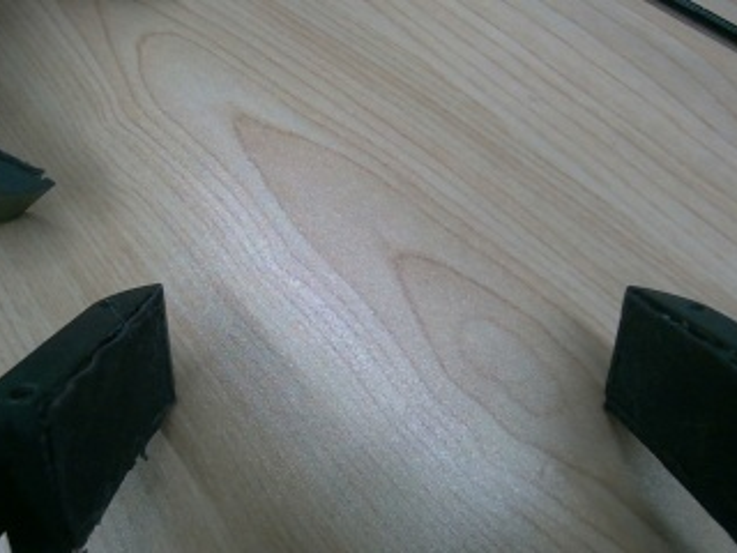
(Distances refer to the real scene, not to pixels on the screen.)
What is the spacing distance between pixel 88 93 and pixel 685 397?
150 mm

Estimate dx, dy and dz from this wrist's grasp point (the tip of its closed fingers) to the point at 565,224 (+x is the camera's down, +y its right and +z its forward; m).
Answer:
(-0.018, 0.042, 0.005)

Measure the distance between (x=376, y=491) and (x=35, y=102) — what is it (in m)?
0.130

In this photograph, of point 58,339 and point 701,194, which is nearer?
point 58,339

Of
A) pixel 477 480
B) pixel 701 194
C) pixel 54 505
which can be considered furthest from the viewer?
pixel 701 194

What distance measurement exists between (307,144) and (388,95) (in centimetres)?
2.6

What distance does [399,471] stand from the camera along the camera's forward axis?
9.4 centimetres

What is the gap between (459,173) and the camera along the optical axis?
12.3 cm

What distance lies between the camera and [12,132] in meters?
0.124

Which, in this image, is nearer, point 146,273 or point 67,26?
point 146,273

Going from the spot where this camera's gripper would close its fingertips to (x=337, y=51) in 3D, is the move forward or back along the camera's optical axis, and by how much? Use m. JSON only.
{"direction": "forward", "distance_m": 0.026}

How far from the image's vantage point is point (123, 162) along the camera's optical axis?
0.399 feet

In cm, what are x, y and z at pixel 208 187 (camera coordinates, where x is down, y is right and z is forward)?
(-2.1, -3.9, 11.9)

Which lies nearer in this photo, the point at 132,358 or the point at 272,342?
the point at 132,358

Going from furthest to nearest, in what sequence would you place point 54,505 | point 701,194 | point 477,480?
point 701,194
point 477,480
point 54,505

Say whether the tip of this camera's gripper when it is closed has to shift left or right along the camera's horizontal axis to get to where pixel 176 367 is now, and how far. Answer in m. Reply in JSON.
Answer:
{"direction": "left", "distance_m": 0.043}

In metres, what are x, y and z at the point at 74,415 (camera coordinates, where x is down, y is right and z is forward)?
(0.017, -0.036, 0.060)

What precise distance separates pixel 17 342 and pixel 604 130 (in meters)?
0.146

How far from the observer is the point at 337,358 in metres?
0.103

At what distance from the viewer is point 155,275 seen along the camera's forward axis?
109mm

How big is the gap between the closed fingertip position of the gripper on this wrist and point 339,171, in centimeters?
3.5

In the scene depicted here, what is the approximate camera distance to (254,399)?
0.099 m

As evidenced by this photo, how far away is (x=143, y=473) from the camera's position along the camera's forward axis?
92 mm

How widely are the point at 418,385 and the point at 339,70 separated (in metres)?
0.088

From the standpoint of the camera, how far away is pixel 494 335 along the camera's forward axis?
106 millimetres

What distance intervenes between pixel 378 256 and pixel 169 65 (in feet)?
0.269

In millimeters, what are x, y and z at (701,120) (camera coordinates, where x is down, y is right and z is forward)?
(-40, 85, 132)
